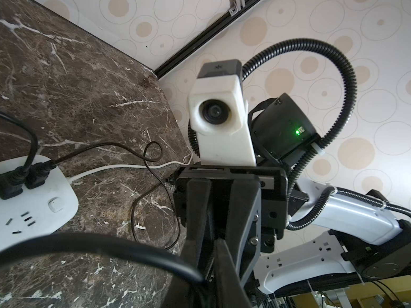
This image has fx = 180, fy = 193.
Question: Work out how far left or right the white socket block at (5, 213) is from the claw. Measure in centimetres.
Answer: left 21.4 cm

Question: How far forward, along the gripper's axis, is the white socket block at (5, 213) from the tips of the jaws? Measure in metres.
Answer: 0.080 m

